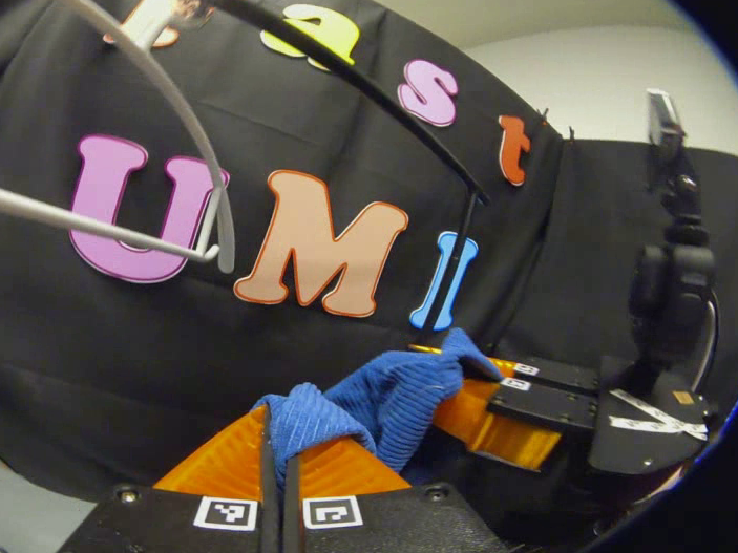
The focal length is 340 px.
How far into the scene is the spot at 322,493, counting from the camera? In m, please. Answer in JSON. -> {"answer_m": 0.080}
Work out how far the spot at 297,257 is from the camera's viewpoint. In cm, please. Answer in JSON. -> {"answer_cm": 58.9}
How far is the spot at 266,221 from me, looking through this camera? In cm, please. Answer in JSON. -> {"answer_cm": 56.6}
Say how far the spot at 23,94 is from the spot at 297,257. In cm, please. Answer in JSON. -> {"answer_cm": 71.5}
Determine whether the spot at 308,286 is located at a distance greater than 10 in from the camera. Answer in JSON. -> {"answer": true}
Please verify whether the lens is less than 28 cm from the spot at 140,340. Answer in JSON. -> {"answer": false}
